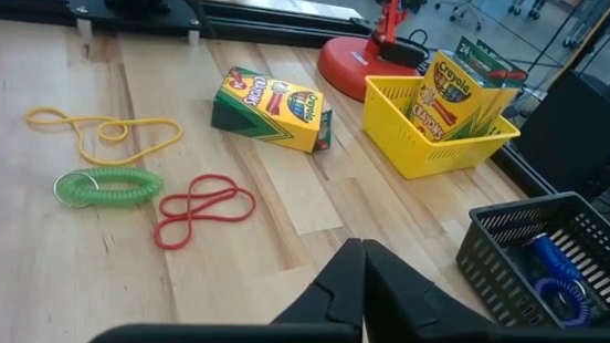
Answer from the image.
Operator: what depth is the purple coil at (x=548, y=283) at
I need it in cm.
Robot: roughly 30.4 cm
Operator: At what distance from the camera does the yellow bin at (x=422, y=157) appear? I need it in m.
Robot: roughly 0.337 m
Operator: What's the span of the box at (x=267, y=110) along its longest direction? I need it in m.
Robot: roughly 0.114 m
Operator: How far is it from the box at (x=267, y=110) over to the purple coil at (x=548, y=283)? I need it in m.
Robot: roughly 0.289 m
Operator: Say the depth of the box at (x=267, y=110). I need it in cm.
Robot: roughly 32.7 cm
